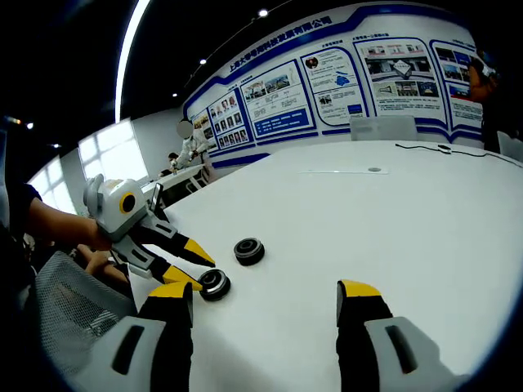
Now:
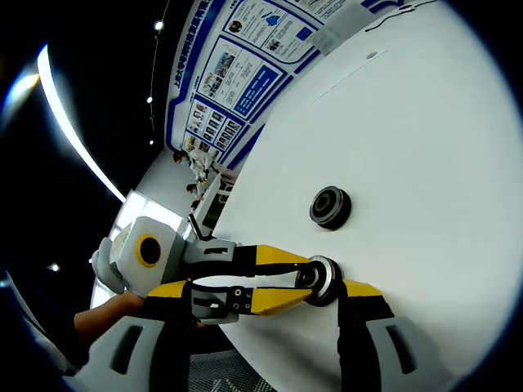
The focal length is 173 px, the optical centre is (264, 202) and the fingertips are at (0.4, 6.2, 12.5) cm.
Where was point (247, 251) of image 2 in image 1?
[182, 238]
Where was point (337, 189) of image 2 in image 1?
[259, 243]
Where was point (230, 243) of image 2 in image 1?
[174, 229]
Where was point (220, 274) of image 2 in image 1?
[157, 244]
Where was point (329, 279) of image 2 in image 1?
[218, 286]
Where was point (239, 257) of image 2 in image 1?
[175, 239]
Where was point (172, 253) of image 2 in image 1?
[137, 214]
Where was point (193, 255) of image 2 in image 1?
[148, 222]
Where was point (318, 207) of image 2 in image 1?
[242, 245]
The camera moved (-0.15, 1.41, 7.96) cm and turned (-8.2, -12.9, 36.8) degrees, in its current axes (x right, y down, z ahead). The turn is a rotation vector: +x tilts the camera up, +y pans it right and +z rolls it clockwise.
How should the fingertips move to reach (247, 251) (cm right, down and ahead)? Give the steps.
Match in image 1: (182, 238)
Lens distortion: too large to triangulate
Estimated depth ≈ 15.1 cm
Right of the camera ≈ -1.6 cm
Down from the camera ≈ 4.4 cm
Offset = (right, down, depth) - fingertips = (-1.6, 4.4, 15.1) - (0.4, 6.2, 12.5) = (-2.0, -1.8, 2.6) cm
Between the fingers? no
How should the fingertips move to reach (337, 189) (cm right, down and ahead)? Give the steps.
Match in image 1: (259, 243)
Lens distortion: too large to triangulate
Estimated depth ≈ 15.9 cm
Right of the camera ≈ 7.1 cm
Down from the camera ≈ -1.2 cm
Offset = (right, down, depth) - fingertips = (7.1, -1.2, 15.9) - (0.4, 6.2, 12.5) = (6.7, -7.4, 3.4) cm
Between the fingers? no
